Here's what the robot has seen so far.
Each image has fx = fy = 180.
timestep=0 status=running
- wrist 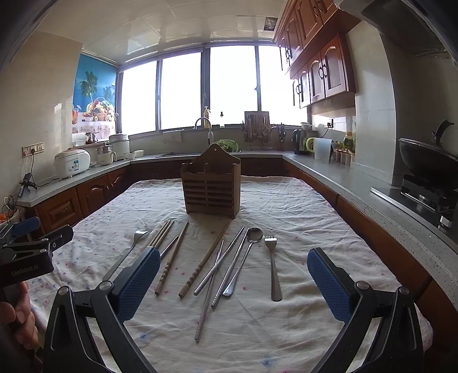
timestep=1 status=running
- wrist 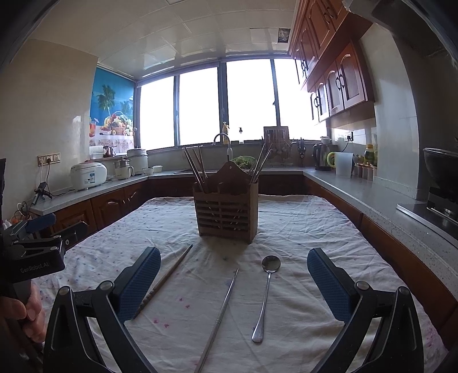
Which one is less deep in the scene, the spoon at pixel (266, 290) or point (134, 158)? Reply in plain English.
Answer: Of the two, the spoon at pixel (266, 290) and point (134, 158), the one nearest the camera is the spoon at pixel (266, 290).
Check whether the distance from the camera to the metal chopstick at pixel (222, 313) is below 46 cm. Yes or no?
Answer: Yes.
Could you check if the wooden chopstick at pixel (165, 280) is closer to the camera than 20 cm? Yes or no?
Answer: No.
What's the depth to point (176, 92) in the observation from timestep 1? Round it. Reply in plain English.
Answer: The distance from the camera to point (176, 92) in the observation from timestep 1 is 205 cm.
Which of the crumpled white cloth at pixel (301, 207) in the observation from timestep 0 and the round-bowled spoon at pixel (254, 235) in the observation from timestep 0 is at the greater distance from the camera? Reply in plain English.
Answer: Comparing the crumpled white cloth at pixel (301, 207) in the observation from timestep 0 with the round-bowled spoon at pixel (254, 235) in the observation from timestep 0, the object at greater depth is the crumpled white cloth.
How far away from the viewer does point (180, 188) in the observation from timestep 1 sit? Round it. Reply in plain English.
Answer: The camera sees point (180, 188) in the observation from timestep 1 at a depth of 156 cm.
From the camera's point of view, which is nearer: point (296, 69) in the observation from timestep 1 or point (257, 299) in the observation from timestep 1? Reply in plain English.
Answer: Between point (296, 69) in the observation from timestep 1 and point (257, 299) in the observation from timestep 1, the one that comes first in depth is point (257, 299) in the observation from timestep 1.
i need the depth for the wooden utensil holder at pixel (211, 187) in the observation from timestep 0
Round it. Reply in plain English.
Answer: The camera is separated from the wooden utensil holder at pixel (211, 187) in the observation from timestep 0 by 44 cm.
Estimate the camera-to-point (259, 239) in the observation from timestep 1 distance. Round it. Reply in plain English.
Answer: From where the picture was taken, point (259, 239) in the observation from timestep 1 is about 42 cm away.
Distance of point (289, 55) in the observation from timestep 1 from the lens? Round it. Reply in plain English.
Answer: Measured from the camera, point (289, 55) in the observation from timestep 1 is 163 cm away.
